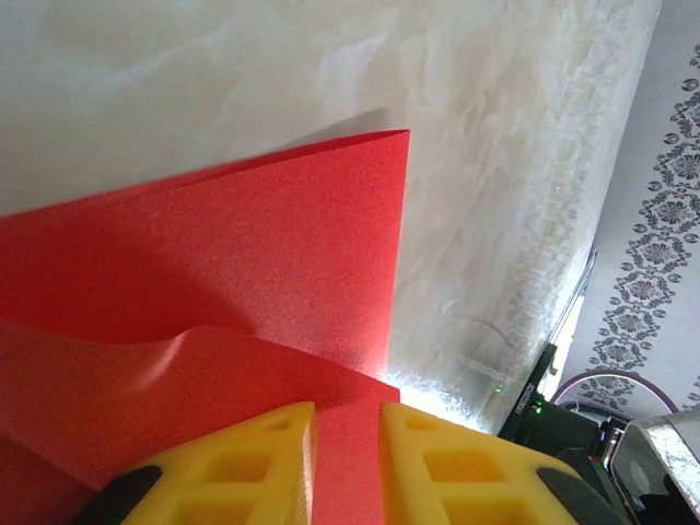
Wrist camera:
Need depth of point 631,265 from the camera.
A. 59 cm
B. 124 cm
A.

What is the distance between the camera and point 278,24?
A. 3 cm
B. 6 cm
B.

Which is closer to where the photo was taken from, point 251,191 or point 404,206?
A. point 251,191
B. point 404,206
A.

Between point 371,21 and point 609,26, what's the distance?
A. 25 cm
B. 47 cm
C. 13 cm
D. 88 cm
A.

Is the distance from the camera to point 371,21 greater than the distance to point 609,26?
A. No
B. Yes
A.

Give the 3D distance separating point 278,24 and point 560,139.
A. 41 cm
B. 11 cm
C. 6 cm
D. 21 cm
D.

Need depth of point 560,139 from the camera.
A. 12 cm
B. 23 cm
B.

